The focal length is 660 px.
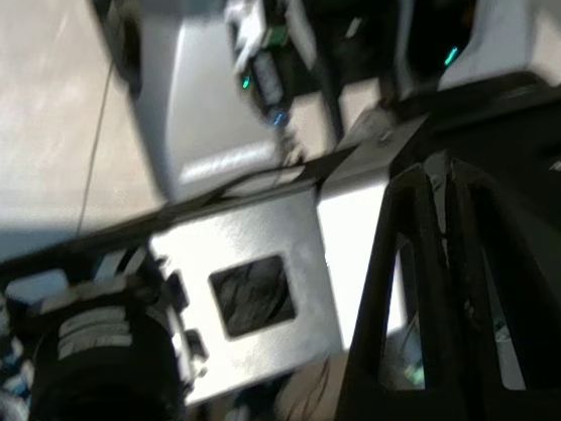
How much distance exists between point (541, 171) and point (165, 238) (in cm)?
24.7

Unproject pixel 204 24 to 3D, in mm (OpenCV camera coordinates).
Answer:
(-82, -205, 740)

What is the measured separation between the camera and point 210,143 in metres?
0.861

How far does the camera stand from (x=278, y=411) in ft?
5.647

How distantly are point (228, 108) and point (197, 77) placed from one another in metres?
0.062

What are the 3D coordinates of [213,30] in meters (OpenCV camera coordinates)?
(-0.073, -0.201, 0.749)

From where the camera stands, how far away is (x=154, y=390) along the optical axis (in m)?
0.382

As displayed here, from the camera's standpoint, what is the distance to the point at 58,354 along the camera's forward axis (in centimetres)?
40.1

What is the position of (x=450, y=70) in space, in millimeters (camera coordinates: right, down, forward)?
(232, -194, 870)

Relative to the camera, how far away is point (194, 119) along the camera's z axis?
0.830 meters

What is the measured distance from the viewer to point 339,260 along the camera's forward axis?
1.512ft

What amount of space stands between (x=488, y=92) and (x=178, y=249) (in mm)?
287

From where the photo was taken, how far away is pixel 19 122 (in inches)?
43.22

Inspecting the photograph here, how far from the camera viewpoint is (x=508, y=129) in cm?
45.8

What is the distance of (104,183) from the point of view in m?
1.229
